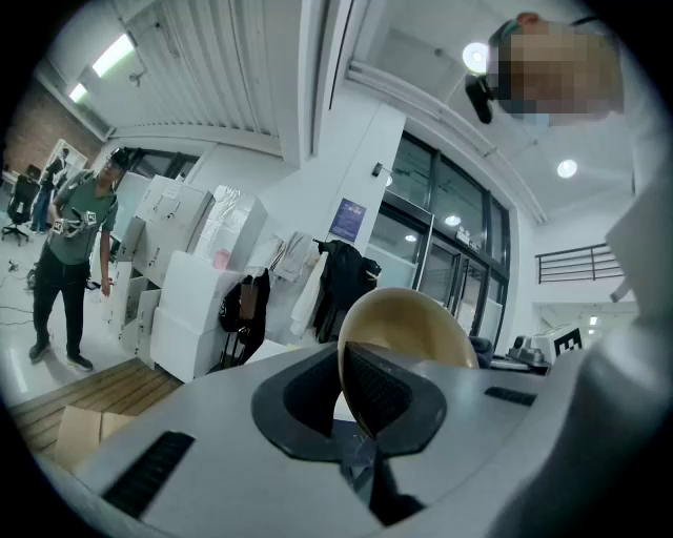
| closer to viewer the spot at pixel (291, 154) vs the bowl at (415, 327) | The bowl at (415, 327) |
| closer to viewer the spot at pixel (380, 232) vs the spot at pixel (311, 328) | The spot at pixel (311, 328) |
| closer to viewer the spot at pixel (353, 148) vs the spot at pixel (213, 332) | The spot at pixel (213, 332) |
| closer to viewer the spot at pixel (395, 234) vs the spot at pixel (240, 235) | The spot at pixel (240, 235) |
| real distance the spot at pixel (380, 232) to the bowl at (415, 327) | 2.2 m |
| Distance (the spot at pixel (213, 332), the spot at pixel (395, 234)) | 2.5 m |
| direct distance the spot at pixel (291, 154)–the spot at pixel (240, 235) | 1.1 m |
